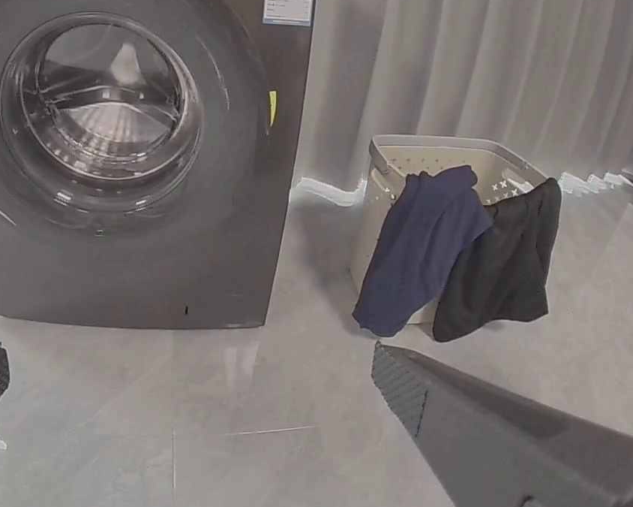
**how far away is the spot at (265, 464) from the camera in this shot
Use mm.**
619 millimetres.

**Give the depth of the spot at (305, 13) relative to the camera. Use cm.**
45.1 centimetres.

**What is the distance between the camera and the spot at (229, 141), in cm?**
53.9 centimetres.

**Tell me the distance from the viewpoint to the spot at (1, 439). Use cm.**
49.2 centimetres.

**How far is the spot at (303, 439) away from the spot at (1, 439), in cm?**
49.7 centimetres.

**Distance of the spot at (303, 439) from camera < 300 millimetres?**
No.

